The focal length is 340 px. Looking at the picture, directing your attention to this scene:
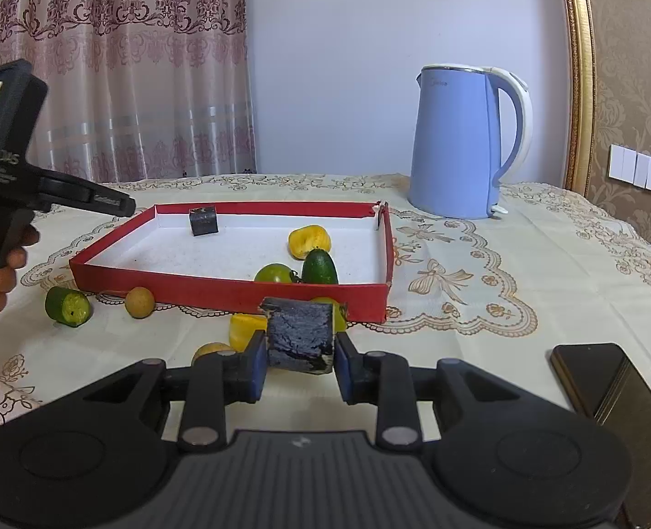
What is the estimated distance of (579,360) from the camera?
19.3 cm

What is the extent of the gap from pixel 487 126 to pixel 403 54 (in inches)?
29.72

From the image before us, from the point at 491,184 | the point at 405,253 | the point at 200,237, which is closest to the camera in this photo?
the point at 405,253

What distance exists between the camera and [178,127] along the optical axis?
1153mm

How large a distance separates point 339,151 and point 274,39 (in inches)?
22.12

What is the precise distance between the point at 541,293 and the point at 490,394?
0.280 metres

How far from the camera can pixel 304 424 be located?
17.6 centimetres

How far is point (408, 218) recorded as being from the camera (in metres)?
0.476

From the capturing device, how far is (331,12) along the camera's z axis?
40.35 inches

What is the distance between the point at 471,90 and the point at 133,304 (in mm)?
494

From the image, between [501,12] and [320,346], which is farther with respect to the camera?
[501,12]

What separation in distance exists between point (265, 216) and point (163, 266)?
0.148m

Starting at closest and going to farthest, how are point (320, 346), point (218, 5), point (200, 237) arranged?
point (320, 346) < point (200, 237) < point (218, 5)

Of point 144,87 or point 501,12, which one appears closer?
point 501,12

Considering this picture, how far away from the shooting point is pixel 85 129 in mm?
816

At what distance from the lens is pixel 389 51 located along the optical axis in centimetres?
100.4

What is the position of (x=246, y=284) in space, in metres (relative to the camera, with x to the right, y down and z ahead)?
(-0.060, 0.015, 0.254)

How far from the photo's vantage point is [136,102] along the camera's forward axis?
3.052 feet

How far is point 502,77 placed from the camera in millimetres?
380

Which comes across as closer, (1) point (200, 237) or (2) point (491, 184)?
(1) point (200, 237)

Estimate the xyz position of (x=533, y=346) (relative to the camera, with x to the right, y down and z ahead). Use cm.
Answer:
(16.4, 6.5, 22.7)

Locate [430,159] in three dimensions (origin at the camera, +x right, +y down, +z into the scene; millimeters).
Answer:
(162, -157, 483)

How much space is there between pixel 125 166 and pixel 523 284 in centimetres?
121.1
